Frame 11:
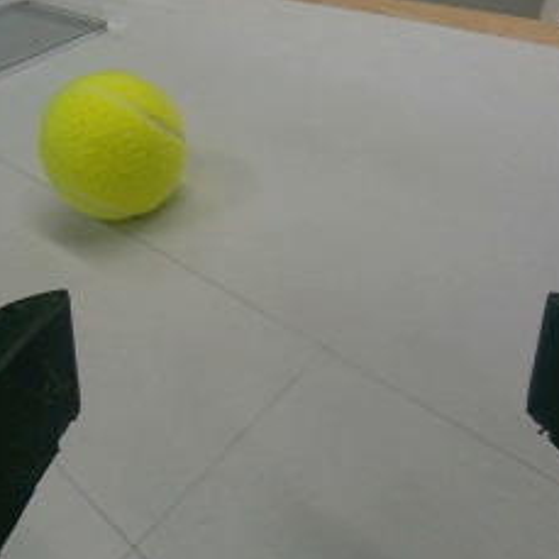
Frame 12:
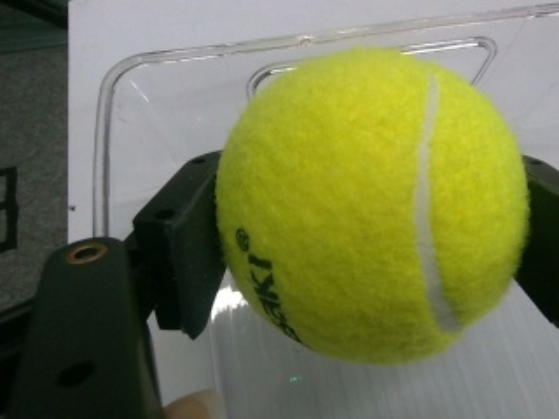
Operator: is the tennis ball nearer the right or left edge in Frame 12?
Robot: right
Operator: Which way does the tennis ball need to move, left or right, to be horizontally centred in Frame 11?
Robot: right
